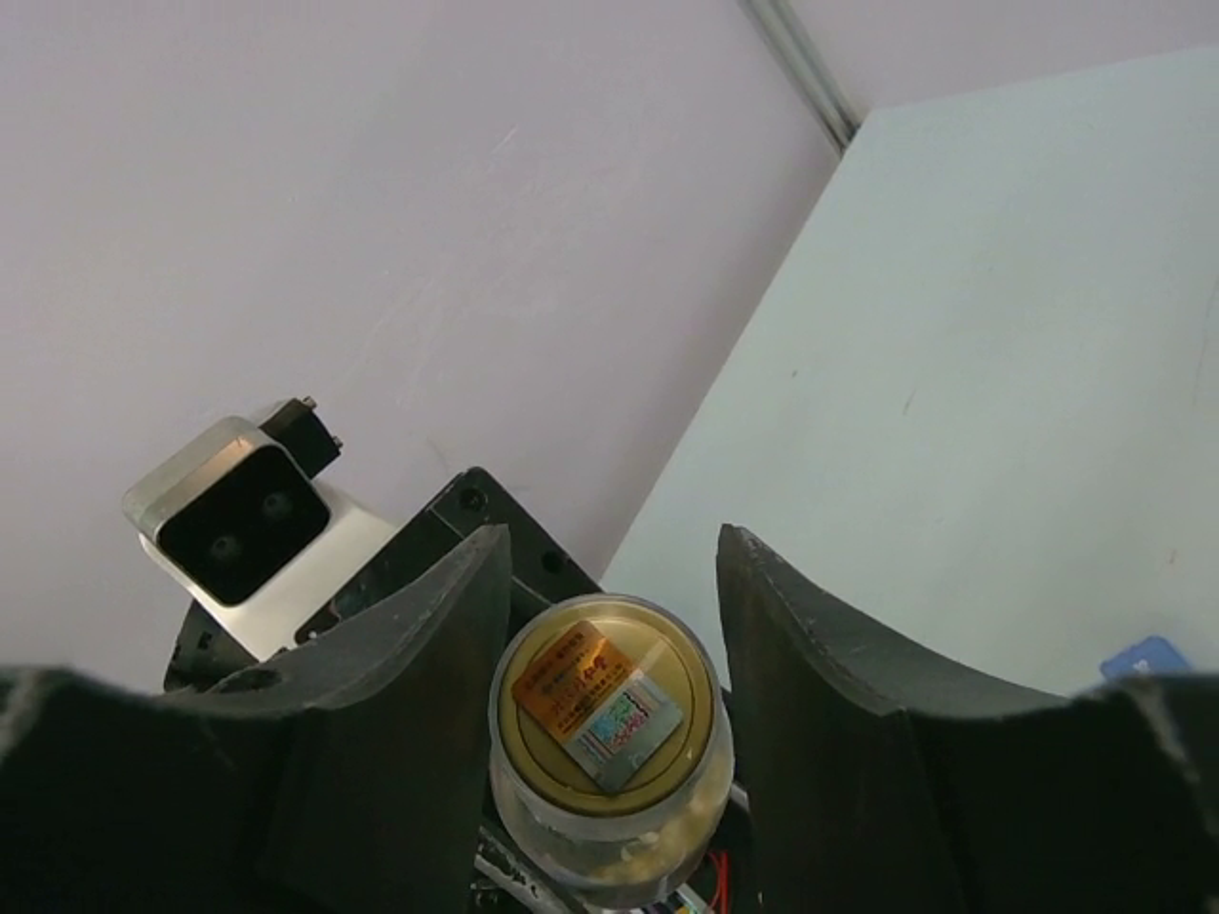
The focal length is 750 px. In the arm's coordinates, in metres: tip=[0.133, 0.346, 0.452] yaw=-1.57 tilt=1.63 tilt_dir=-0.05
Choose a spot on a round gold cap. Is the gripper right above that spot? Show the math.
Round gold cap: at (637, 627)
Going straight down, the gripper lands: below the image
Gap right in the image ≈ 0.005 m
Gap up in the image ≈ -0.020 m (measured in the arm's xy plane; from this camera angle, the point appears above the landing spot)
Image right, in the arm's axes = (cos(yaw), sin(yaw)) = (cos(-1.57), sin(-1.57)) = (0.001, -1.000)
Image up, in the arm's axes = (-sin(yaw), cos(yaw)) = (1.000, 0.001)
Move = gap right × image right + gap up × image up = 0.005 × (0.001, -1.000) + (-0.020) × (1.000, 0.001) = (-0.020, -0.005) m
Target = tip + move = (0.133, 0.346) + (-0.020, -0.005) = (0.113, 0.341) m
Length of the move = √((-0.020)² + (-0.005)²) = 0.021 m
Lined up (within 0.02 m)? 0.021 ≥ 0.02, so no
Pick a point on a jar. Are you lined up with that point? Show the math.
Jar: at (619, 838)
Going straight down, the gripper lands: below the image
Gap right in the image ≈ -0.011 m
Gap up in the image ≈ -0.050 m (measured in the arm's xy plane; from this camera angle, the point appears above the landing spot)
Image right, in the arm's axes = (cos(yaw), sin(yaw)) = (cos(-1.57), sin(-1.57)) = (0.001, -1.000)
Image up, in the arm's axes = (-sin(yaw), cos(yaw)) = (1.000, 0.001)
Move = gap right × image right + gap up × image up = -0.011 × (0.001, -1.000) + (-0.050) × (1.000, 0.001) = (-0.050, 0.011) m
Target = tip + move = (0.133, 0.346) + (-0.050, 0.011) = (0.083, 0.357) m
Length of the move = √((-0.050)² + 0.011²) = 0.051 m
Lined up (within 0.02 m)? 0.051 ≥ 0.02, so no
